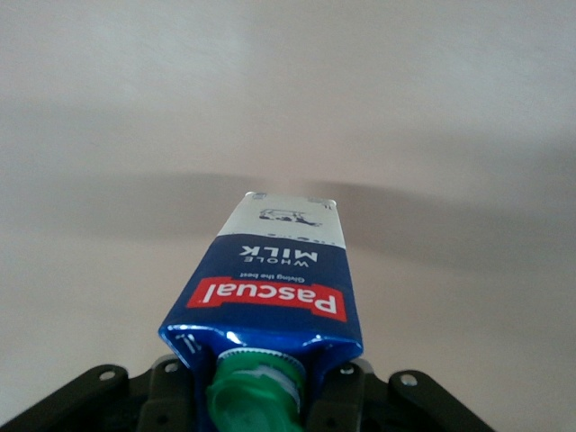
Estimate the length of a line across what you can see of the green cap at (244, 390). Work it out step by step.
Real size ≈ 3.0 cm
Edge pixels: (206, 390), (303, 390)
Size in the image = 303 - 206 = 97 px
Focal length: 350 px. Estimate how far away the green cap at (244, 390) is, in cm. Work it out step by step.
Distance from the camera = focal length × real size / size in the image = 350 × 3.0 / 97 = 10.8 cm
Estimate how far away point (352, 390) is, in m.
0.103
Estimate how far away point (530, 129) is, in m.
0.393
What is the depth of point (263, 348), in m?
0.107
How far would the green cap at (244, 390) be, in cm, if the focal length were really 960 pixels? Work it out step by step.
Distance from the camera = focal length × real size / size in the image = 960 × 3.0 / 97 = 29.7 cm
